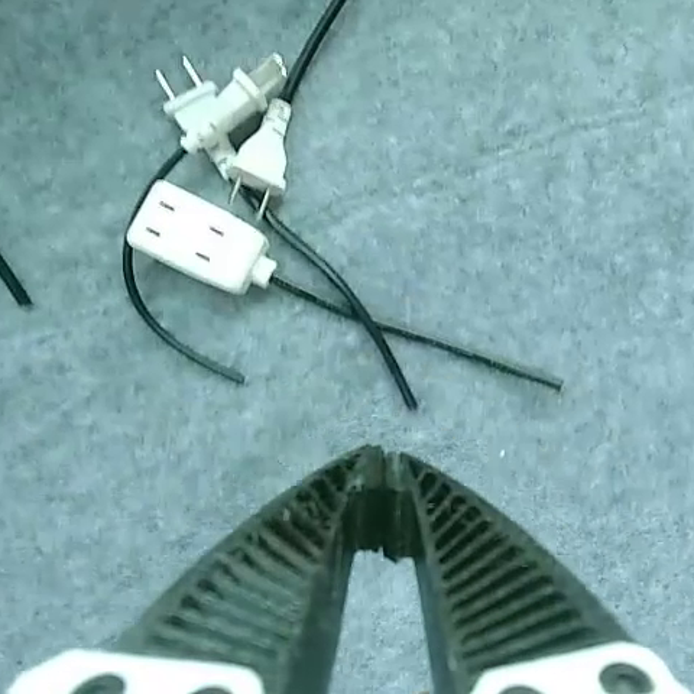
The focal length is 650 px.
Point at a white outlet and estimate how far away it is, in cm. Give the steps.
Pixel: (198, 240)
Endpoints: (189, 275), (221, 208)
Size in pixels = √((221 - 189)² + (275 - 208)²) = 74 px
True size ≈ 3.0 cm
Depth = focal length × true size / size in pixels = 650 × 3.0 / 74 = 26.4 cm
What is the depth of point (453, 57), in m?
0.288
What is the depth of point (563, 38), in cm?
29.0
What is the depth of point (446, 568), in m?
0.093
